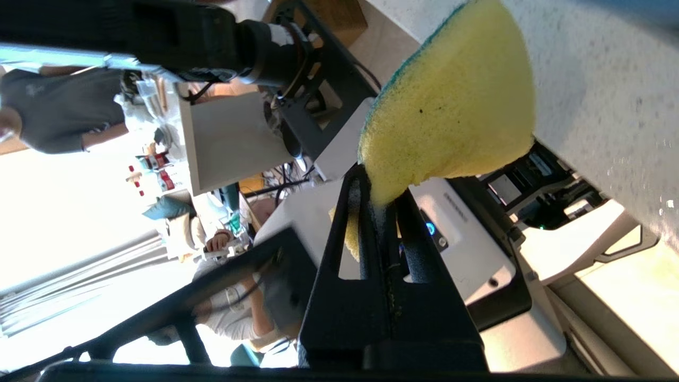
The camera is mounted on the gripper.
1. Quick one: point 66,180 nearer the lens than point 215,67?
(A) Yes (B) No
B
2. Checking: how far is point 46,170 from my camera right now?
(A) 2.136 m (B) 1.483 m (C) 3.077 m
C
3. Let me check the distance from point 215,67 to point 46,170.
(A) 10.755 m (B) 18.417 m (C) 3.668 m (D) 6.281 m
C
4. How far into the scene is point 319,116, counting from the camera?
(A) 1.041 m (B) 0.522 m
B
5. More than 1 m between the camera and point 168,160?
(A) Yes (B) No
A
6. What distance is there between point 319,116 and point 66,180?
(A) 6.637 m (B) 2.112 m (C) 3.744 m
C
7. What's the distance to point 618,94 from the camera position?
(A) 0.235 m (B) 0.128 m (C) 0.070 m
A
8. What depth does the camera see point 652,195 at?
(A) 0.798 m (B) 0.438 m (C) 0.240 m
C
